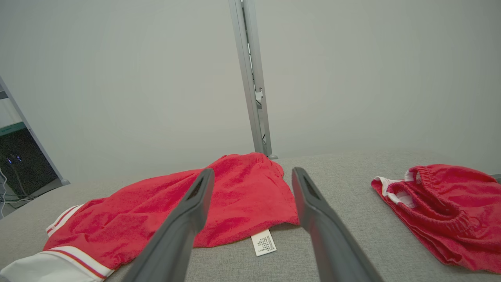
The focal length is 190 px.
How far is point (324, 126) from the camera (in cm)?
69.2
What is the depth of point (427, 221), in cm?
20.2
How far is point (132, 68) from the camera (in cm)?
67.4
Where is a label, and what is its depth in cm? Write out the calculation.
Position in the image: (264, 242)
Edges: (259, 232), (266, 253)
Size in pixels = sqrt((266 - 259)^2 + (253 - 232)^2) = 22 px
Physical size ≈ 2.6 cm
Distance from the camera = focal length * physical size / size in pixels = 190 * 2.6 / 22 = 22.5 cm
